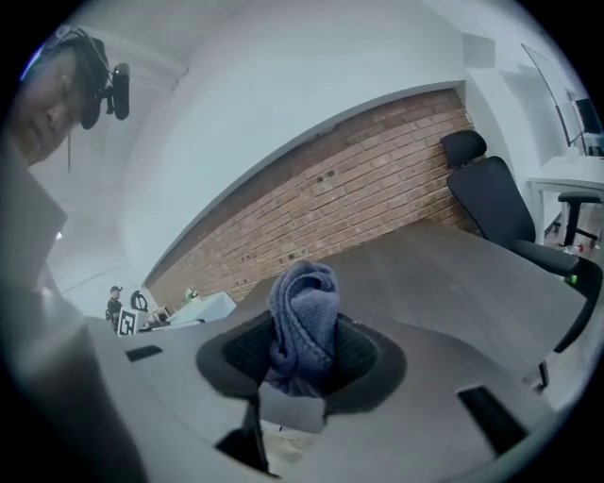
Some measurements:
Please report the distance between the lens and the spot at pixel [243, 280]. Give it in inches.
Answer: 45.1in
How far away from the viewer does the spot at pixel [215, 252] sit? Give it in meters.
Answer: 1.156m
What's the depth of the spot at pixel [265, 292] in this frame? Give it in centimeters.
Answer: 80.2cm
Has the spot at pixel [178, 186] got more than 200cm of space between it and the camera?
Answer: no
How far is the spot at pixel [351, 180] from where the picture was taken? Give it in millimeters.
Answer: 730mm
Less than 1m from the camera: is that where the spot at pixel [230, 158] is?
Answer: yes
